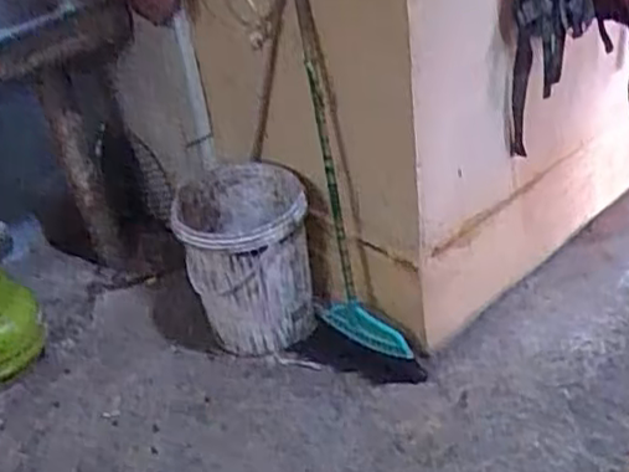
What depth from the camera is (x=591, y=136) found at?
1.994 metres

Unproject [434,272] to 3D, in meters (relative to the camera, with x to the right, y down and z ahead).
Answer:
(0.250, 0.076, 1.682)

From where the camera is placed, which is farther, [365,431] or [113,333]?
[113,333]

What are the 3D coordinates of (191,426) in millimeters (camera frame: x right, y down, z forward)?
(-251, 389, 1671)

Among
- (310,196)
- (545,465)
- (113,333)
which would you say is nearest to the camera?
(545,465)

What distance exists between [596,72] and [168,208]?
1037 mm

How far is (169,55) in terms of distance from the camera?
1831 mm

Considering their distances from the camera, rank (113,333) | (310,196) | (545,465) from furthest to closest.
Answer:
(113,333), (310,196), (545,465)

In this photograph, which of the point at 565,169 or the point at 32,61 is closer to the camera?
the point at 32,61

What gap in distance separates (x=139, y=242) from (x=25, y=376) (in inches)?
15.36

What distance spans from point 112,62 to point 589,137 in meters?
1.180

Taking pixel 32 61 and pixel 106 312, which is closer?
pixel 32 61

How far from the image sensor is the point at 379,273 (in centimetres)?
170.1

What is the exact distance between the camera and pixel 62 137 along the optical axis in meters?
1.951

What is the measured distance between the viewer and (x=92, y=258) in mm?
2016

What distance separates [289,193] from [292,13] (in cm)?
44.4

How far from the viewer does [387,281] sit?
5.585 feet

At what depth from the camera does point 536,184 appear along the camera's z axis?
190.0 cm

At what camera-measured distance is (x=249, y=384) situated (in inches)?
68.47

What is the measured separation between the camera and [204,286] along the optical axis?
176.0 cm

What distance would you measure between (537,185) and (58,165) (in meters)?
1.153

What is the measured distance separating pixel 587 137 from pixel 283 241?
0.849 meters

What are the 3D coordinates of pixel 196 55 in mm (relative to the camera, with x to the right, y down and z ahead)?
(-254, -389, 1764)
